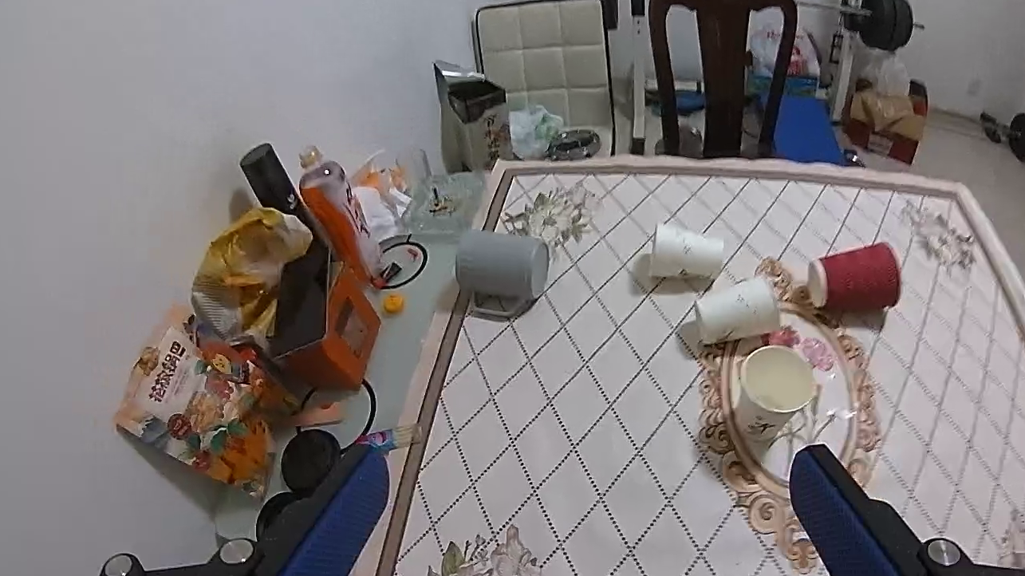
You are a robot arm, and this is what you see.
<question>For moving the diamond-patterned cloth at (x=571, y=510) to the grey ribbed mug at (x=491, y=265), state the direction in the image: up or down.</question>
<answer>up</answer>
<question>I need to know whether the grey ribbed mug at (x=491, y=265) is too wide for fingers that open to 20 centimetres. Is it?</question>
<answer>no</answer>
